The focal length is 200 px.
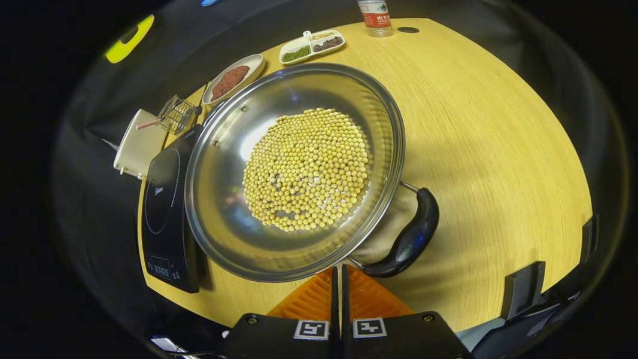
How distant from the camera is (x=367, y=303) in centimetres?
8.3

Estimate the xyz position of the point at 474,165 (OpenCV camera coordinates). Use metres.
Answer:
(0.177, -0.021, 0.167)

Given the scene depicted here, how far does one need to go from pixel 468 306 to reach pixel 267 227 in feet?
0.819

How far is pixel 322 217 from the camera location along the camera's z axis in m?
0.189

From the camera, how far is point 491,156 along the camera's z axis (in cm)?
16.1

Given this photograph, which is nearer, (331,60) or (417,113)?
(417,113)

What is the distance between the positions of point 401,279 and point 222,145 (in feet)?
0.966

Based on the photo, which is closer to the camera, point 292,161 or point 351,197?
point 351,197

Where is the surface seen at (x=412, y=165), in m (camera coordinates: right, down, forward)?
(0.103, -0.019, 0.195)

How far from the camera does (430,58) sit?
9.61 inches

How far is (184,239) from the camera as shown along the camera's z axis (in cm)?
23.3

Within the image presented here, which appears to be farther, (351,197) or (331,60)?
(331,60)

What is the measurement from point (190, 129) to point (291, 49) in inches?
12.83

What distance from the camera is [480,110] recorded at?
0.184m

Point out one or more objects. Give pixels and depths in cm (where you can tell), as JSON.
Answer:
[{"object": "cream toaster", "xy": [137, 145]}, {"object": "wooden table", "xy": [491, 147], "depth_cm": 16.4}, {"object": "water bottle", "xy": [373, 7]}, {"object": "divided dish", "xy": [311, 46], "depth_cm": 35.6}, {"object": "small wire basket", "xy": [179, 113]}, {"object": "pot", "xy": [251, 231]}]

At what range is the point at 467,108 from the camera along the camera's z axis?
7.60 inches

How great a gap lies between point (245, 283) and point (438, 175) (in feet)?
0.946

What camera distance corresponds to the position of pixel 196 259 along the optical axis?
9.65 inches
